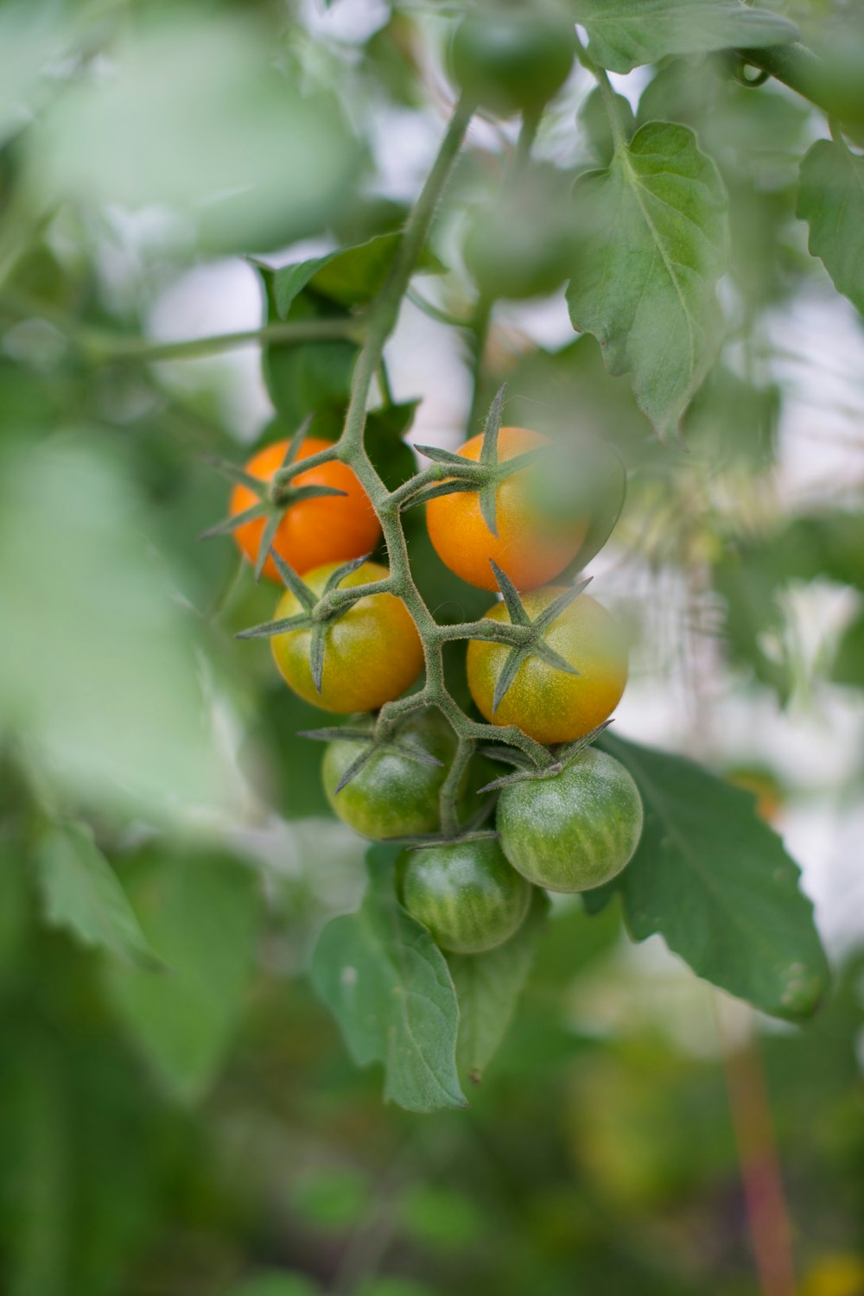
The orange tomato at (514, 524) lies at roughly 10.0 inches from the camera.
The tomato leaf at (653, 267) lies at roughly 10.4 inches from the camera.
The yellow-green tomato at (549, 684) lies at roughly 10.1 inches from the camera.
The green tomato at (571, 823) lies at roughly 10.0 inches from the camera.
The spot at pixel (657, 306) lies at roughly 10.3 inches from the camera.
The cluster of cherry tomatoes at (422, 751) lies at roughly 10.8 inches from the camera.
